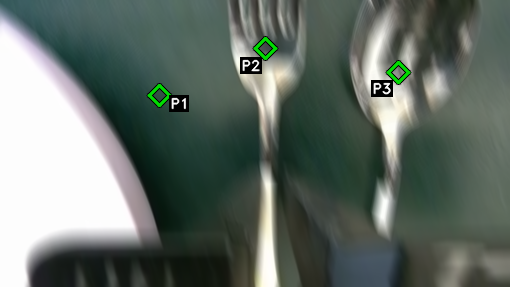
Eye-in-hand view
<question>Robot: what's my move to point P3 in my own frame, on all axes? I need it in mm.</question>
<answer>43 right; 46 up; 4 forward</answer>
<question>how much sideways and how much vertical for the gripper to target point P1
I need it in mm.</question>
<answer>52 left; 34 up</answer>
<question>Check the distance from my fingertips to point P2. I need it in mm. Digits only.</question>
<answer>55</answer>
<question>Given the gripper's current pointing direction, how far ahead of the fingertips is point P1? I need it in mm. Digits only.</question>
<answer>20</answer>
